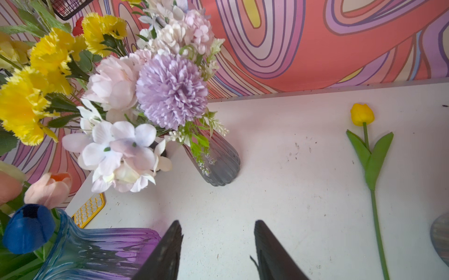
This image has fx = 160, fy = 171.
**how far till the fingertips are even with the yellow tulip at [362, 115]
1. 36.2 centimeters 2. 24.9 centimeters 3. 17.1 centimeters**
2.

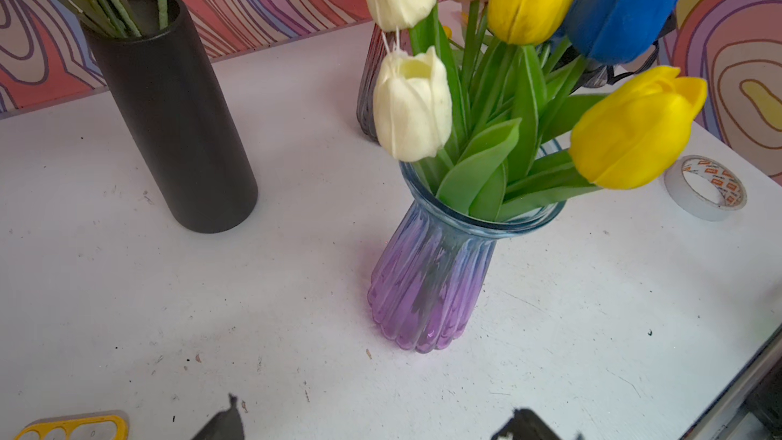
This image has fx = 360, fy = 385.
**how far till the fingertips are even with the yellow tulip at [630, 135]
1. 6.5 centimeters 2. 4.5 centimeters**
1.

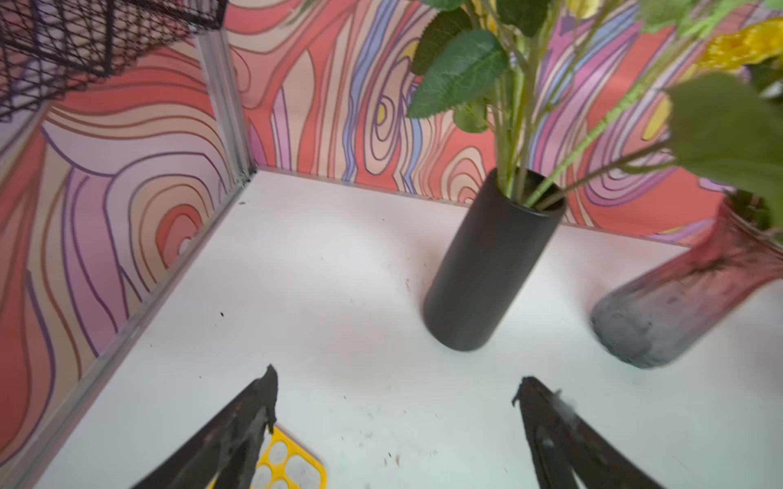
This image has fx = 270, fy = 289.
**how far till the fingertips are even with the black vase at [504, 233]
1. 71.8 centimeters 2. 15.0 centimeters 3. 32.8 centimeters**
2.

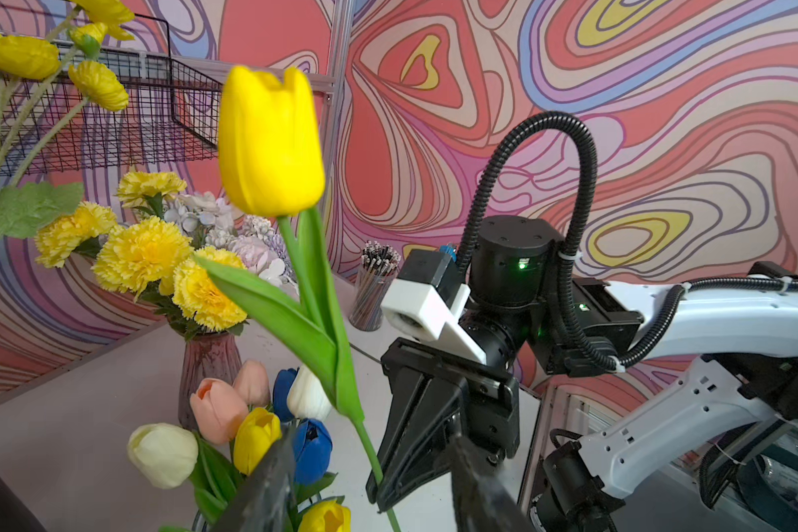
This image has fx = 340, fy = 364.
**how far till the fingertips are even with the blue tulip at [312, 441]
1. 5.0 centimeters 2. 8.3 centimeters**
2.

